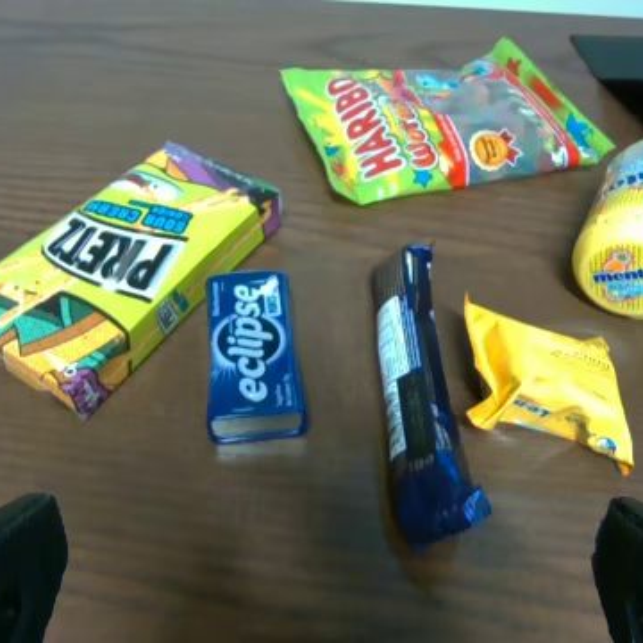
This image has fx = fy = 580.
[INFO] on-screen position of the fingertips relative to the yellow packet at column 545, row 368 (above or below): below
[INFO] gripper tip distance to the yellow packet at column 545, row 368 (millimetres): 156
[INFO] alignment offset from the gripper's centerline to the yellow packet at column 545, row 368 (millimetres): 86 to the right, 42 down
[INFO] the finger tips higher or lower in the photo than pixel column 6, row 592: higher
